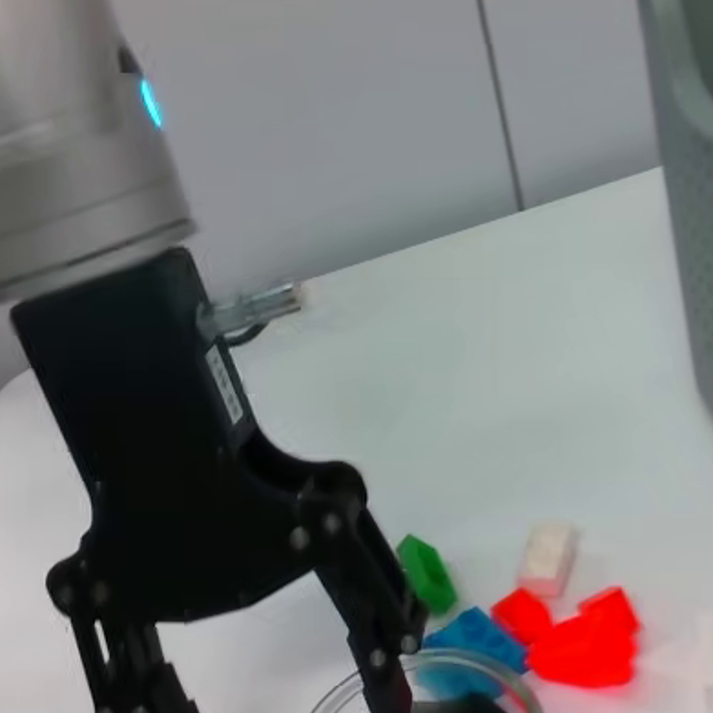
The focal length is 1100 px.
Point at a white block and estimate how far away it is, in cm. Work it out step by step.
Pixel: (549, 555)
Edge pixels: (526, 552), (572, 565)
Span in pixels = √((572 − 526)² + (565 − 552)²) = 48 px
Actual span ≈ 1.8 cm
Depth = focal length × actual span / span in pixels = 1100 × 1.8 / 48 = 41.2 cm
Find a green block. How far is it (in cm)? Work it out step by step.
Pixel: (423, 566)
Edge pixels: (407, 535), (445, 612)
Span in pixels = √((445 − 407)² + (612 − 535)²) = 86 px
Actual span ≈ 3.5 cm
Depth = focal length × actual span / span in pixels = 1100 × 3.5 / 86 = 44.8 cm
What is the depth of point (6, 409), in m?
0.65
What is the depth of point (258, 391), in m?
0.60
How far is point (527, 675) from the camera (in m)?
0.39
